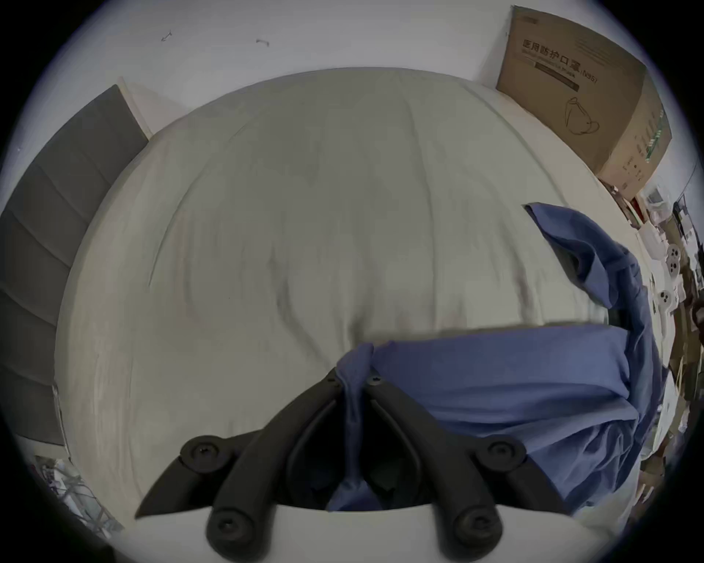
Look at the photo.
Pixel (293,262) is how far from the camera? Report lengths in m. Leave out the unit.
0.141

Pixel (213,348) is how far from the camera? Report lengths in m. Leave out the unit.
0.118

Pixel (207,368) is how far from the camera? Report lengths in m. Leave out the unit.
0.112

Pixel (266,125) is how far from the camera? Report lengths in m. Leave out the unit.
0.243

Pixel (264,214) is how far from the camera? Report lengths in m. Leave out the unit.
0.160

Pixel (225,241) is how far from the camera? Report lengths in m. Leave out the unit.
0.152

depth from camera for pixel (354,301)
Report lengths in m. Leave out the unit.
0.128

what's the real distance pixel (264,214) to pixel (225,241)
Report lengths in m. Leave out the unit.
0.040

